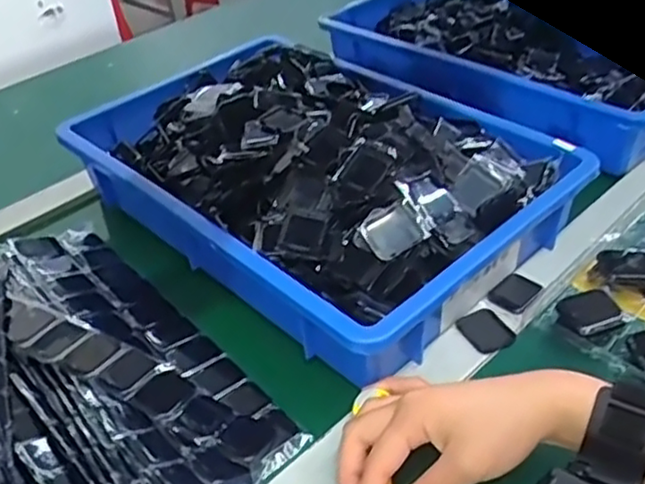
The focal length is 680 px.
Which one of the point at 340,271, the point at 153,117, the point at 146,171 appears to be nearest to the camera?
the point at 340,271

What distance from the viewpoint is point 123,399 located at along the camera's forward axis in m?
0.47

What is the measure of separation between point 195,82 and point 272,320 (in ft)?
1.10

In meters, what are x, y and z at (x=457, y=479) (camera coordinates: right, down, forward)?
(0.078, 0.137, 0.395)

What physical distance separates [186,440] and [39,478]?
9.1cm

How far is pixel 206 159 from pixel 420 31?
0.45 meters

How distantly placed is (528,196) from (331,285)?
18.7cm

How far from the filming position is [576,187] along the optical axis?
0.57 metres

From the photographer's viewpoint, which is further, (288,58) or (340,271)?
(288,58)

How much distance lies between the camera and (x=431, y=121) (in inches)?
25.87

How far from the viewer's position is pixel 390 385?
1.557 ft

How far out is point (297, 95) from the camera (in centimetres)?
66.9

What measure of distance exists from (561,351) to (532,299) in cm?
5.9

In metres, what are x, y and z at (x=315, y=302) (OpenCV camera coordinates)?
(-0.005, 0.041, 0.462)

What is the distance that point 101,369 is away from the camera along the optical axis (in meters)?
0.49

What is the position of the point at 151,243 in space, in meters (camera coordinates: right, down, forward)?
(-0.163, 0.001, 0.654)

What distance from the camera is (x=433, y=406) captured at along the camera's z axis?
397 millimetres

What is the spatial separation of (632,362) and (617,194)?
0.23 meters

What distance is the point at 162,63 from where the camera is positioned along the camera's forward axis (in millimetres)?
1081

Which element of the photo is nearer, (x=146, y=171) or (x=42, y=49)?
(x=146, y=171)

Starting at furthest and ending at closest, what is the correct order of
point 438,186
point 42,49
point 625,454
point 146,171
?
point 42,49, point 146,171, point 438,186, point 625,454

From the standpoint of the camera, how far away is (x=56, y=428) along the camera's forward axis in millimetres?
457

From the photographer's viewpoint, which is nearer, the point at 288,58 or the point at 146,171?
the point at 146,171
